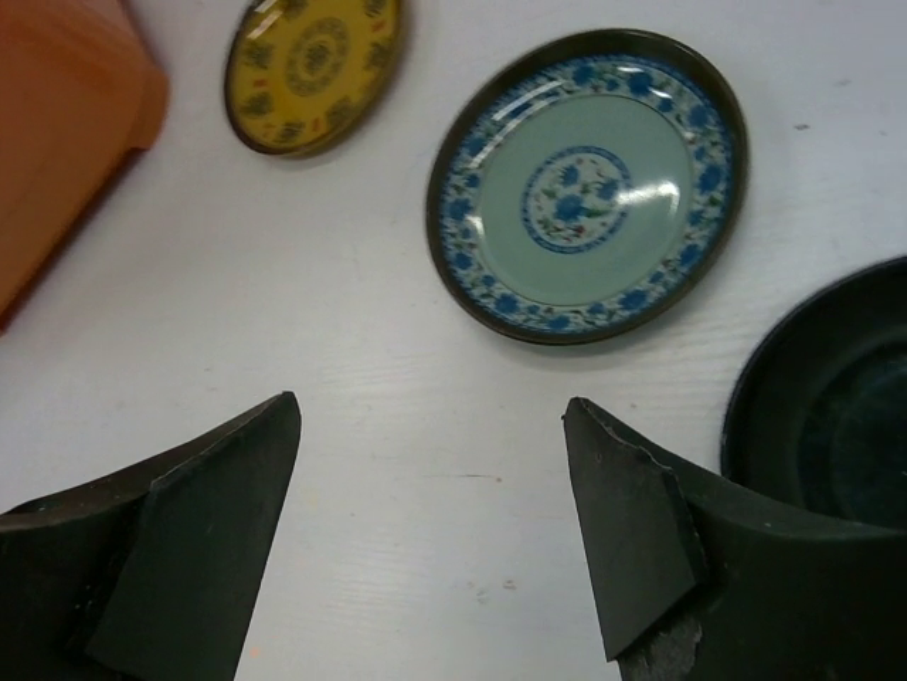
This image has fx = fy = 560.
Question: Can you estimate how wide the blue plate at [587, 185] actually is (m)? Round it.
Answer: 0.15 m

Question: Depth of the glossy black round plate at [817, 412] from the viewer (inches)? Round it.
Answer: 8 in

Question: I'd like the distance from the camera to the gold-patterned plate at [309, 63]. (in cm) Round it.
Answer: 37 cm

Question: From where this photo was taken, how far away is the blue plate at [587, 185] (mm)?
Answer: 262 mm

